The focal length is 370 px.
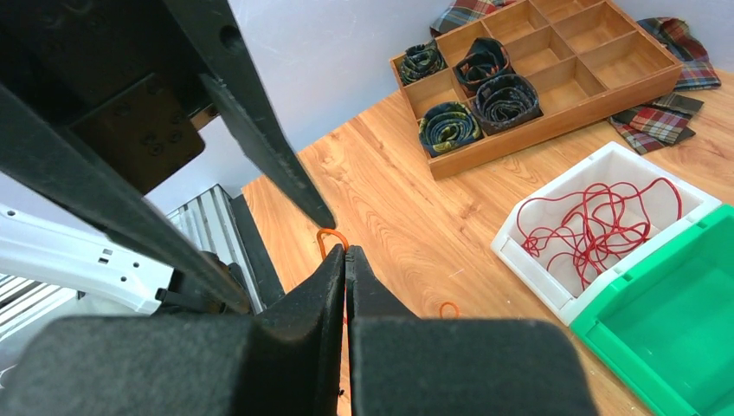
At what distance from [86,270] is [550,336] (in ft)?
1.468

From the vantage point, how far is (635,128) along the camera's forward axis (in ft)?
1.675

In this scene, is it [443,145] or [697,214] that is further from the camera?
[443,145]

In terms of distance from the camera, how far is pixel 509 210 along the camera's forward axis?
50.8 cm

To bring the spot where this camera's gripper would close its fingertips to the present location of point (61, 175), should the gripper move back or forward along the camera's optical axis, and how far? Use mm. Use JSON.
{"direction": "back", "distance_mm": 38}

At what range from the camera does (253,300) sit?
1.819 ft

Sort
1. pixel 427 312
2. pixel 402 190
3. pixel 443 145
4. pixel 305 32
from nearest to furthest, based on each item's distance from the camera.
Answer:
pixel 427 312 < pixel 443 145 < pixel 402 190 < pixel 305 32

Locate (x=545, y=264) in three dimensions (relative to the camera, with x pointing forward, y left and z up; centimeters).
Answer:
(44.4, -21.8, -7.0)

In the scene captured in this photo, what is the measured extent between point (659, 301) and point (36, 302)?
97.8 centimetres

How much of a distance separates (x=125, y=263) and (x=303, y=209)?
33.0cm

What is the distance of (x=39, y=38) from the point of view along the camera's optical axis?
11.1cm

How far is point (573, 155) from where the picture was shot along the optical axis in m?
0.527

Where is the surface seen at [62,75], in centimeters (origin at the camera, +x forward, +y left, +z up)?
(12.0, 9.8, 4.2)

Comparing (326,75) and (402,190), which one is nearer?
(402,190)

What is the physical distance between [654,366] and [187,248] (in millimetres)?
436

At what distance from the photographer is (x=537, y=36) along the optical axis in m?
0.600

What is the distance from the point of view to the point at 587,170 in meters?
0.424

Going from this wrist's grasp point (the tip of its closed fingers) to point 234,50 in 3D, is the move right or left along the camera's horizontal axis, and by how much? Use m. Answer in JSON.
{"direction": "left", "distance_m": 0.040}

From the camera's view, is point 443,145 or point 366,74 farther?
point 366,74

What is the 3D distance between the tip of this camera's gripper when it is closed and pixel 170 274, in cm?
33.8

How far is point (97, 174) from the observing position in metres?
0.116

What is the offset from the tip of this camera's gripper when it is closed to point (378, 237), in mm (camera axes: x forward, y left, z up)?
(399, -28, -27)

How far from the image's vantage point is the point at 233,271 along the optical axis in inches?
23.06

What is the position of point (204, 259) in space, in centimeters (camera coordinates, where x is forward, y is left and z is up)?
(13.3, 5.7, -1.9)

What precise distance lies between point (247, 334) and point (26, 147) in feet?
0.379

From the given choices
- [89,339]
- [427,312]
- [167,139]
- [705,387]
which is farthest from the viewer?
[427,312]

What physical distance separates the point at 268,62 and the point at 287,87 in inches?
2.30
